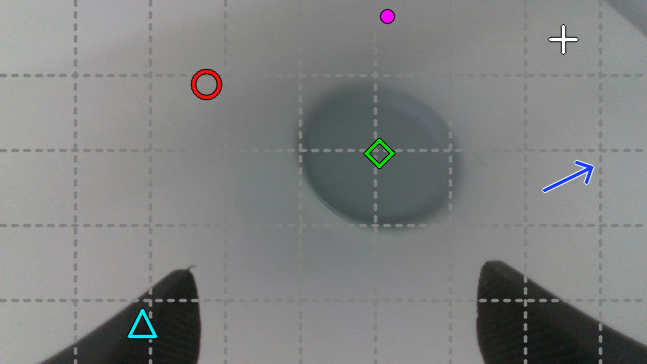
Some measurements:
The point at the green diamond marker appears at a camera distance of 20.8 inches.
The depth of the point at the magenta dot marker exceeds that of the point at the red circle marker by 3.4 inches.
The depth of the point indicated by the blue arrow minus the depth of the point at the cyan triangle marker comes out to 17.8 inches.
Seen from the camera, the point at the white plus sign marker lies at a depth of 25.8 inches.
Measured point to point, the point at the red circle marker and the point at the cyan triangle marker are 20.6 inches apart.
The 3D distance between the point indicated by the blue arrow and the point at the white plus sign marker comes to 8.6 inches.
